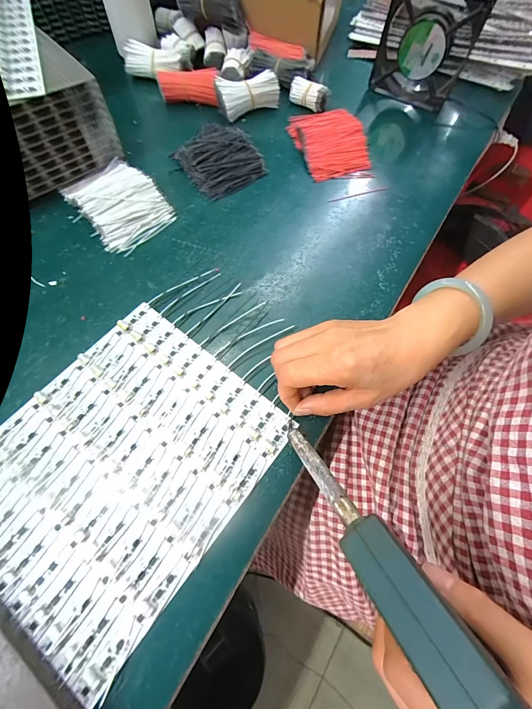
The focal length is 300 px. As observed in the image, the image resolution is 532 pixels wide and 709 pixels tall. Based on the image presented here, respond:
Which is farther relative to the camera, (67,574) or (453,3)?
(453,3)

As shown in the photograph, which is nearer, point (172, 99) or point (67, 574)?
point (67, 574)

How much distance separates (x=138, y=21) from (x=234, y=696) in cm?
116.1

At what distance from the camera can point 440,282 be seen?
0.27 meters

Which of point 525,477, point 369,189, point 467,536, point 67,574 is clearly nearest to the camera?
point 525,477

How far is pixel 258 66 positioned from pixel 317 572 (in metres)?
0.69

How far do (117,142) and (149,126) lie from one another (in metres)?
0.08

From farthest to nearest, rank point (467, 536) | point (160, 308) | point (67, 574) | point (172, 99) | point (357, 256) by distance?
1. point (172, 99)
2. point (357, 256)
3. point (160, 308)
4. point (467, 536)
5. point (67, 574)

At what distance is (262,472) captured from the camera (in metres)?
0.25

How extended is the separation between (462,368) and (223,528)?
0.28 meters

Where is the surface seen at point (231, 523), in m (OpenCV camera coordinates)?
(-0.027, 0.132, 0.236)

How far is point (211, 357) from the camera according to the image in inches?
11.40

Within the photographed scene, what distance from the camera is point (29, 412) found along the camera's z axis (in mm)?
259

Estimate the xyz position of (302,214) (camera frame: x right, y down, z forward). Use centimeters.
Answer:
(4.5, -17.1, 37.0)

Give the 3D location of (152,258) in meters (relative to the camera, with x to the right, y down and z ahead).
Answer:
(-0.126, -0.107, 0.338)

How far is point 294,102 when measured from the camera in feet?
1.49

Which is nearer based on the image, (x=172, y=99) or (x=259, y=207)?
(x=259, y=207)

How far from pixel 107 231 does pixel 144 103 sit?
280 millimetres

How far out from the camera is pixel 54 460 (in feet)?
0.80

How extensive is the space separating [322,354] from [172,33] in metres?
0.59

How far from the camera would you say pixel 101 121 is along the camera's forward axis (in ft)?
1.14

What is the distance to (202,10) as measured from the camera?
447mm

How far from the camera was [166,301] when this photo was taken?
31.3 cm
